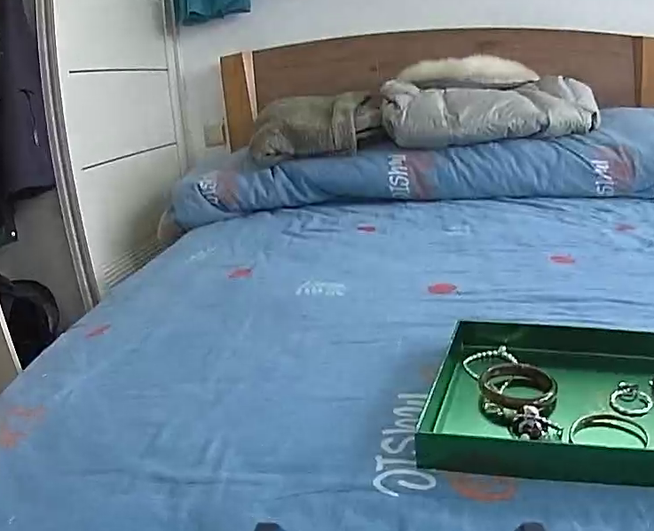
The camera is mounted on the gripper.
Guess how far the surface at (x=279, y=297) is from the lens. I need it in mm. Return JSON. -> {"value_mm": 828}
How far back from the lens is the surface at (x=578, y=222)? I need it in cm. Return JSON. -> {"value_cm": 111.4}
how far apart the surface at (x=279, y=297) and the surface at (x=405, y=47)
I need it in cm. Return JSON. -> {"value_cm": 129.9}
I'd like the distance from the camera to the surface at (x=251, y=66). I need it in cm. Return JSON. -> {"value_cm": 191.2}
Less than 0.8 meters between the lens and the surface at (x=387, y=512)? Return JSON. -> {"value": true}
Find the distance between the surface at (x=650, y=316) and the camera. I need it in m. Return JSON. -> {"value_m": 0.625}
